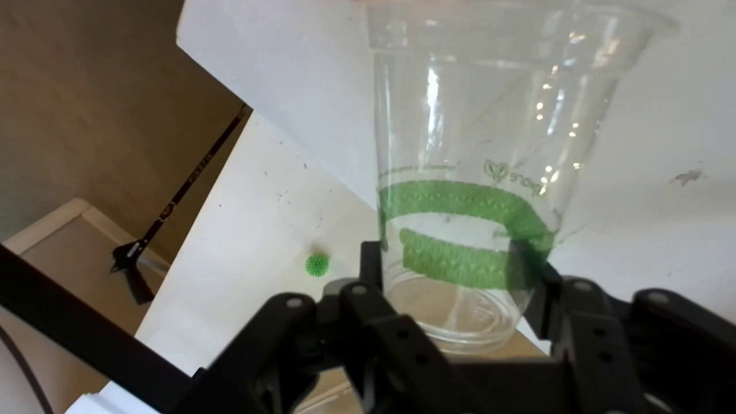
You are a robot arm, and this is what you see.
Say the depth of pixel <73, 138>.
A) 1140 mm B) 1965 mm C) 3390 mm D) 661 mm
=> B)
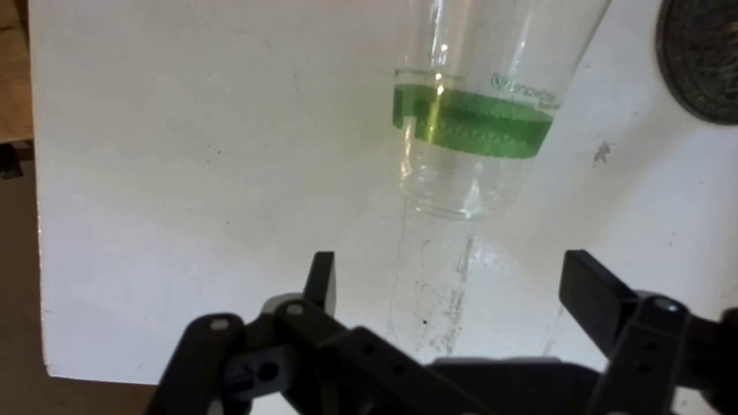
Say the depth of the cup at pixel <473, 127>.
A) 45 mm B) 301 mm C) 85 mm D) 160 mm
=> D)
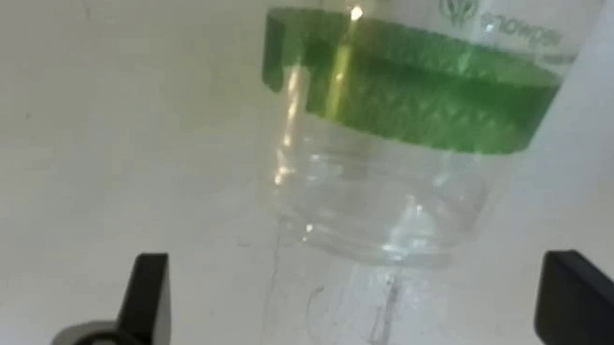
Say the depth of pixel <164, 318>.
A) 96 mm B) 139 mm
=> B)
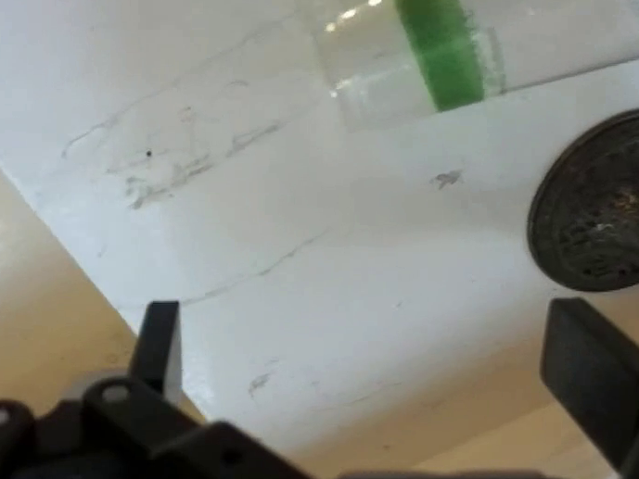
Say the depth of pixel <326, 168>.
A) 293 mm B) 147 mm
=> A)
